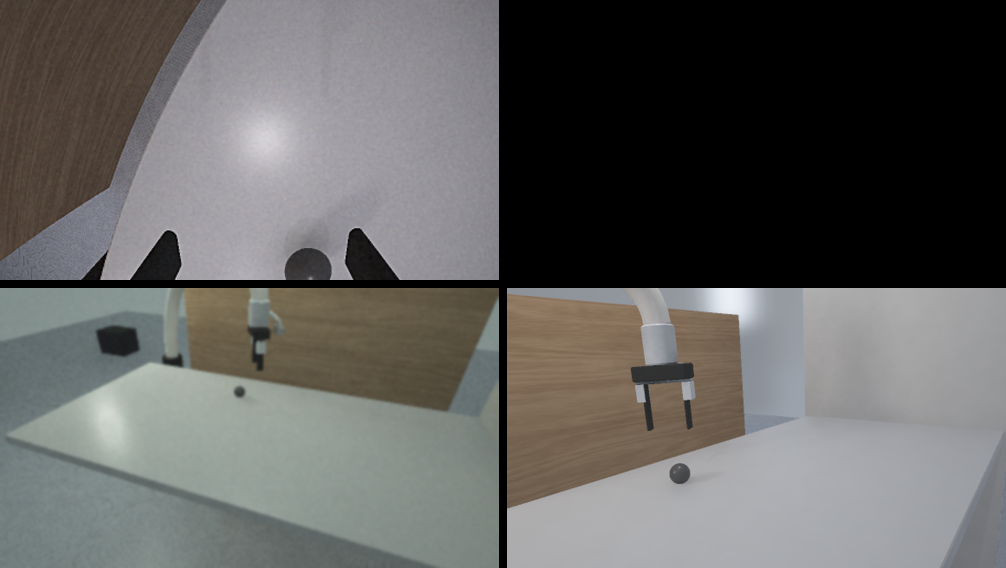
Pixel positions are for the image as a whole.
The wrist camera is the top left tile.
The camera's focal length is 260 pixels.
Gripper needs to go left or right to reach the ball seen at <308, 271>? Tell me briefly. right
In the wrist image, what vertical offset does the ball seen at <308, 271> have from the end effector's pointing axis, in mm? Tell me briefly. 55 millimeters down in the wrist view.
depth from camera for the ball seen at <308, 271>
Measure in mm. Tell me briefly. Around 188 millimeters.
